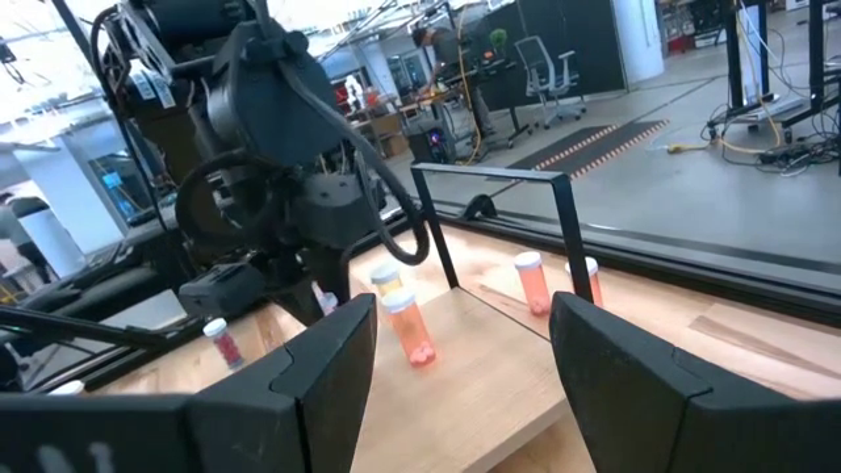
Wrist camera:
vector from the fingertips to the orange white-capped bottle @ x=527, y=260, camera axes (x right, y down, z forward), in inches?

(3.3, 0.1, 11.1)

